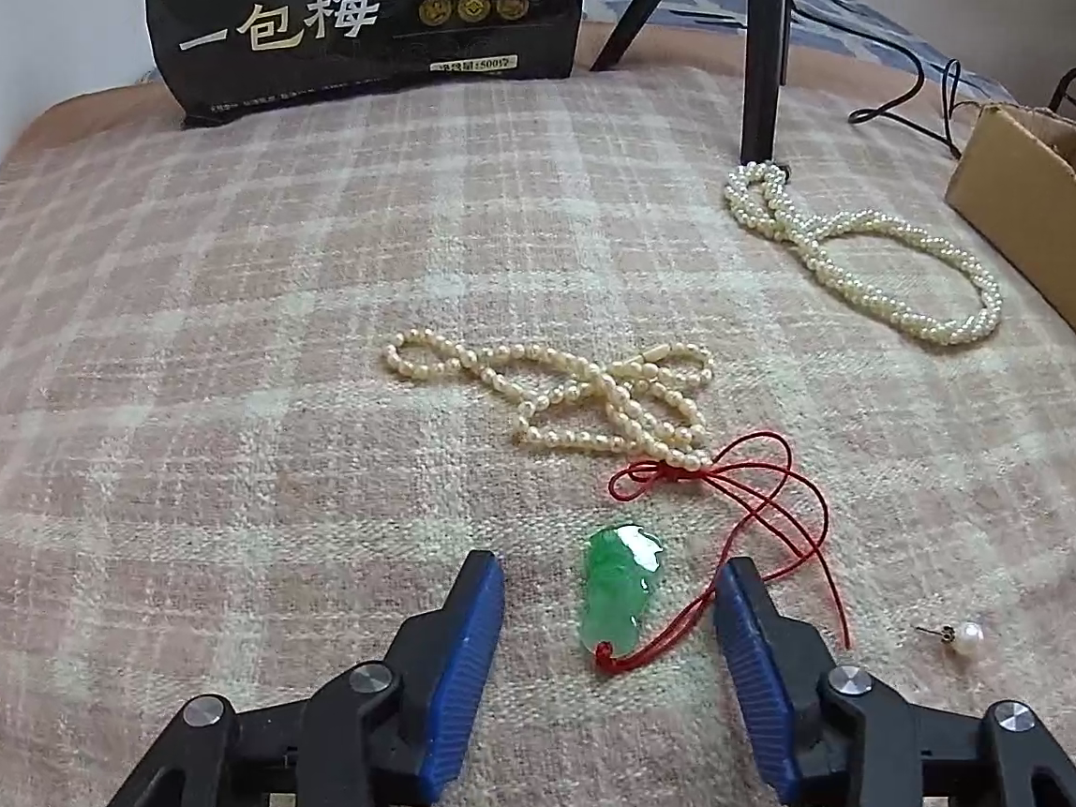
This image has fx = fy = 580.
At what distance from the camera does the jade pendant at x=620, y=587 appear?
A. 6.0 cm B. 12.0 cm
B
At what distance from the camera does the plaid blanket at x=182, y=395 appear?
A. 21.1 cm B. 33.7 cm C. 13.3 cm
C
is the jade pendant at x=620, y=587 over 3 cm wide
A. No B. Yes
A
